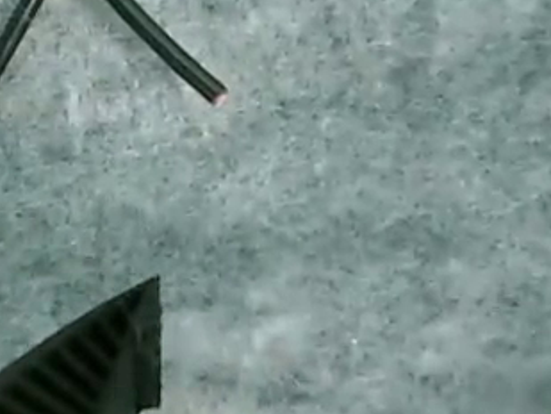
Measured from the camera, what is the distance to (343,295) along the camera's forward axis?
136 mm

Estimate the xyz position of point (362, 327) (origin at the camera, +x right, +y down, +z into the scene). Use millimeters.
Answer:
(14, 20, 137)

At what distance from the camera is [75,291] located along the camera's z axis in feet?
0.44

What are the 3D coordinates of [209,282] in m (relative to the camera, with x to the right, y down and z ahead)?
(-0.011, 0.013, 0.134)

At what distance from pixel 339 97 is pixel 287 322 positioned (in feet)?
0.12

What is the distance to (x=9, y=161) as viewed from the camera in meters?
0.13

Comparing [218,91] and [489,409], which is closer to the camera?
[218,91]

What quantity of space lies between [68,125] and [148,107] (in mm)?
14

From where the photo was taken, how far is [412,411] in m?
0.14

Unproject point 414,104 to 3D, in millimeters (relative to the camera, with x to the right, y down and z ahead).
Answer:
(22, -16, 131)

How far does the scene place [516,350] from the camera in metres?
0.14

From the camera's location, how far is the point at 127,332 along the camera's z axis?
0.373 feet

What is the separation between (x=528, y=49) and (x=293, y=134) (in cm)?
3.9

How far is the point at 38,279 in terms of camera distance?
0.438 ft

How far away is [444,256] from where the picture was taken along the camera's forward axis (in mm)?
135

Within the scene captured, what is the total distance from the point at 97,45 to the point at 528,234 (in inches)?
3.01

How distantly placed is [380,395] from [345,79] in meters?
0.05

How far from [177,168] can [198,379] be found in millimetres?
36

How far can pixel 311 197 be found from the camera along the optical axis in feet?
0.44
